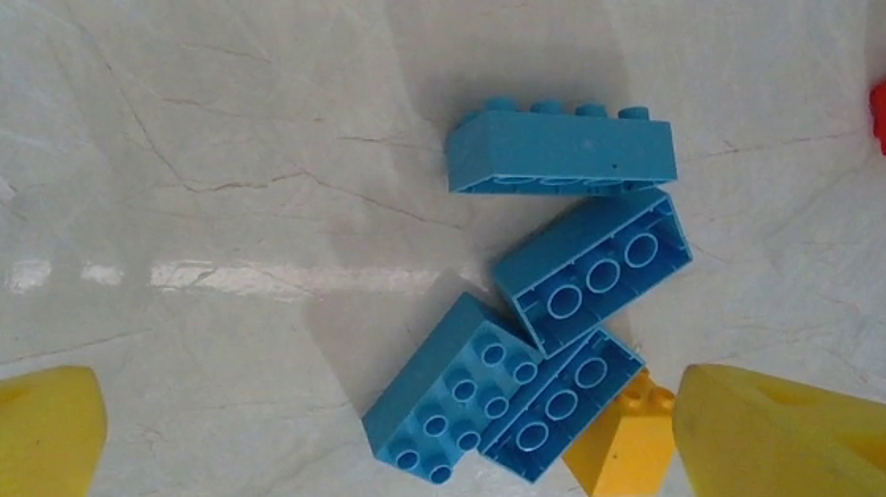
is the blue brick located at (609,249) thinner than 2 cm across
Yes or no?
no
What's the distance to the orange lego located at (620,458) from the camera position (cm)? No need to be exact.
23 cm
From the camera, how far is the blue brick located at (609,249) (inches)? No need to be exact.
8 in
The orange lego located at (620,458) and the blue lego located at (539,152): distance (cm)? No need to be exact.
13 cm
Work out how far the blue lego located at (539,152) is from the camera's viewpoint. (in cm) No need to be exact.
18 cm
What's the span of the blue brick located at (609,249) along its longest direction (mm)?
63 mm
